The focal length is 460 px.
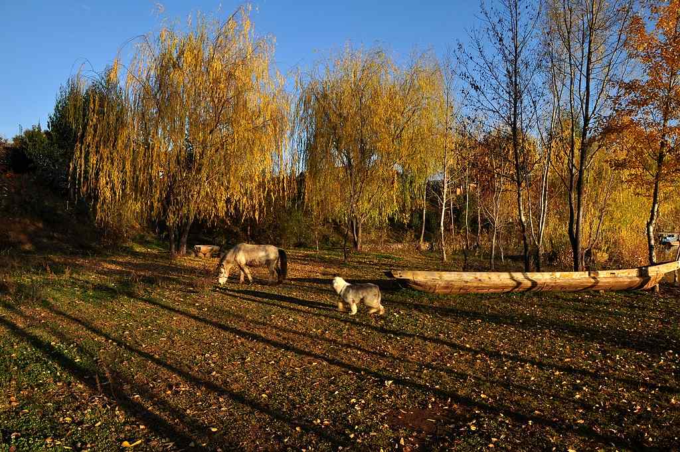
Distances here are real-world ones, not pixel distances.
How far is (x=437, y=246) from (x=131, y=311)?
2418 cm

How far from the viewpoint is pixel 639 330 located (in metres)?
9.37

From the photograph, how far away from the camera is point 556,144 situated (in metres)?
18.8

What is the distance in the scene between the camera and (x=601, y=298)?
1238 cm

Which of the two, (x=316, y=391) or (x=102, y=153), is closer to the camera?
(x=316, y=391)

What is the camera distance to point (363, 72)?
21.8 metres

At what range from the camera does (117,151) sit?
51.9ft

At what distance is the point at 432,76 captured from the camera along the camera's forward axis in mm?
25141

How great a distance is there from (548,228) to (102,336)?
21128 millimetres

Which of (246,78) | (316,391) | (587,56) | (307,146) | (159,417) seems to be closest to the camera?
(159,417)

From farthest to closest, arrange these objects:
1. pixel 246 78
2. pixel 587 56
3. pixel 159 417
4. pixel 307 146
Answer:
pixel 307 146 → pixel 246 78 → pixel 587 56 → pixel 159 417

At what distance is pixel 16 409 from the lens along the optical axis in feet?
16.3

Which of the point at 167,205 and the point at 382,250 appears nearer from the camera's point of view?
the point at 167,205

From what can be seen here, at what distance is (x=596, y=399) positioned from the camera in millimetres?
5938

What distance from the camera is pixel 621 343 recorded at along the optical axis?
8.51 m

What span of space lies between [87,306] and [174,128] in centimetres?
814

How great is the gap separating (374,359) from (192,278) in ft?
25.4

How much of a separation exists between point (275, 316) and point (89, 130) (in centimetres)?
1074

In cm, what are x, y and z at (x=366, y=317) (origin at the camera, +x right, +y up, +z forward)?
(58, -196, 993)

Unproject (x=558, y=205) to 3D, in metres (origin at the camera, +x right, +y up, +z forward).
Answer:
(10.87, 1.01, 22.94)

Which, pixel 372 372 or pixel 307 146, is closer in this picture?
pixel 372 372

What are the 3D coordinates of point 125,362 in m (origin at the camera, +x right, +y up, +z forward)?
(-3.08, -1.96, 6.64)

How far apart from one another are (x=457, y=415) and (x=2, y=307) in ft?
28.6
